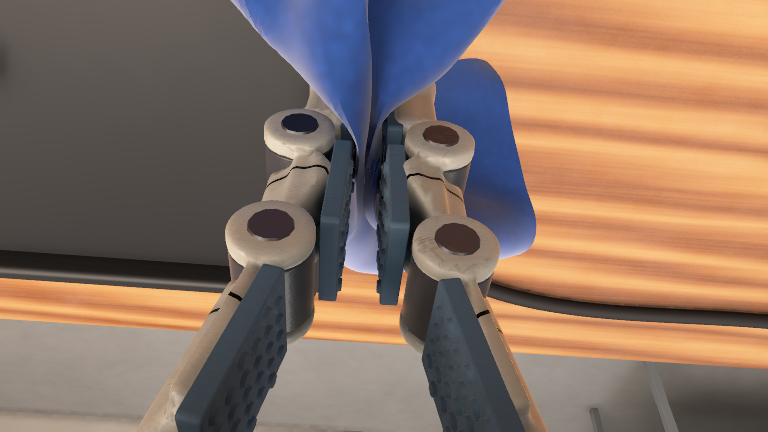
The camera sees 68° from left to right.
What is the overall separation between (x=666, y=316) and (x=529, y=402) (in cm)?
61.2

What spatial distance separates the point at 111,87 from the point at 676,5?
367mm

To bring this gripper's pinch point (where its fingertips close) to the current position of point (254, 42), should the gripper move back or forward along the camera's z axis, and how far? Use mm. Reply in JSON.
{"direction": "forward", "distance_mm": 185}

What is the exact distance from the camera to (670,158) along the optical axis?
474 millimetres

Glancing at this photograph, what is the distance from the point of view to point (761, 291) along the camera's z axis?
599 mm

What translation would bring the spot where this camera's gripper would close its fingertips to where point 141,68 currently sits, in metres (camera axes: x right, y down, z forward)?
(-0.139, -0.069, 0.198)

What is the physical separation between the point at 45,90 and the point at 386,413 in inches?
91.05

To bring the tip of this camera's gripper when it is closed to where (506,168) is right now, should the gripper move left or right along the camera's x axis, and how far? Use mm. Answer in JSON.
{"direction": "right", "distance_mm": 43}

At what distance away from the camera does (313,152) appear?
0.377 ft

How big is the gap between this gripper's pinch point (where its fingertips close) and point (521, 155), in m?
0.357

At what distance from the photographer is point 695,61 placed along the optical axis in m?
0.410

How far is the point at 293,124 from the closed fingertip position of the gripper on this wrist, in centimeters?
2.5

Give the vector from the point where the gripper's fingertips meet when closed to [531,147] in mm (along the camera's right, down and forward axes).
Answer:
(125, -38, 330)

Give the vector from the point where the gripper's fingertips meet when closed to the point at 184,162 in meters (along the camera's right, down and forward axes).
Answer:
(-0.132, -0.018, 0.250)

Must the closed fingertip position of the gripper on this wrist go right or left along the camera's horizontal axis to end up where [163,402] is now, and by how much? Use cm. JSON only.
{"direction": "left", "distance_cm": 2.6}

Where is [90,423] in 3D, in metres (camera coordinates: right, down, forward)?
(-1.289, 0.911, 2.508)

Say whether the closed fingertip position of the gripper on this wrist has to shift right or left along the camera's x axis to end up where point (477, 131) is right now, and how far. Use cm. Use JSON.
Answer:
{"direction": "right", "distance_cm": 3.3}

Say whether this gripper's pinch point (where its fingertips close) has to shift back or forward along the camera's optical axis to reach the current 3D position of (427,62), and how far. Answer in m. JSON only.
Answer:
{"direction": "back", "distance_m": 0.026}

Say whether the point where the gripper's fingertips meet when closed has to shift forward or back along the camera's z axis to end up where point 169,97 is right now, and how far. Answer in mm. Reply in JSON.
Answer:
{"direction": "forward", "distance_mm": 212}

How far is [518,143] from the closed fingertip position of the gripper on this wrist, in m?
0.348
